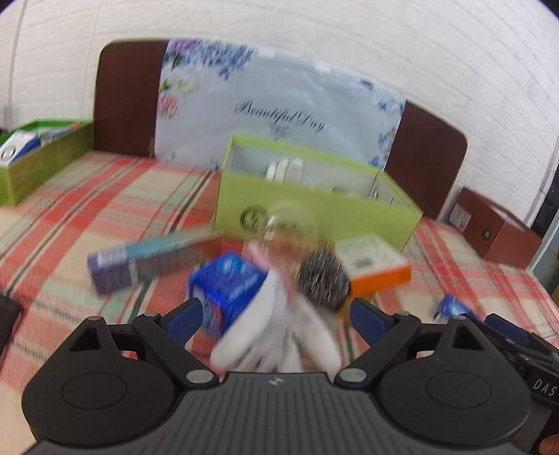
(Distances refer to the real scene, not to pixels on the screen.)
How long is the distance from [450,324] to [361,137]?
0.463 m

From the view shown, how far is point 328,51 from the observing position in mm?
391

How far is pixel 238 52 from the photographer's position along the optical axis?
1.224 ft

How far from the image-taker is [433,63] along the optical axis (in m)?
0.384

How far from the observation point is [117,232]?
0.271 m

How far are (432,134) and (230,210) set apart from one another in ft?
1.531

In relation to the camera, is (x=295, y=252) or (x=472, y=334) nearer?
(x=472, y=334)

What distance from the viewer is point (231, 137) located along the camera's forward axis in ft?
1.209

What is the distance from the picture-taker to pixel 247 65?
1.270 ft

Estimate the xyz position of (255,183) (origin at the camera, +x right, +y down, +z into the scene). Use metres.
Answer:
(-0.022, -0.057, 0.274)

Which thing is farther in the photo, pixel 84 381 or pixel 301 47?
pixel 301 47

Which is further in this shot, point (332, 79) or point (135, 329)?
point (332, 79)

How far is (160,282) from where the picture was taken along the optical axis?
0.236 m

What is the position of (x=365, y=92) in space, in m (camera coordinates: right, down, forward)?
(0.169, -0.272, 0.417)

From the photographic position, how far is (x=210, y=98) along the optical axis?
0.415 meters

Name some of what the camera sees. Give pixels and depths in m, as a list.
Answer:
- orange-edged box (374, 259): 0.260 m
- steel wool ball (323, 277): 0.219 m
- blue box (227, 280): 0.193 m
- white glove (276, 333): 0.180 m
- lime green box (314, 207): 0.298 m
- long purple box (150, 259): 0.219 m

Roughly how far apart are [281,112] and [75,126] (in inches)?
16.66

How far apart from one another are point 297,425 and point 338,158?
1.403 ft
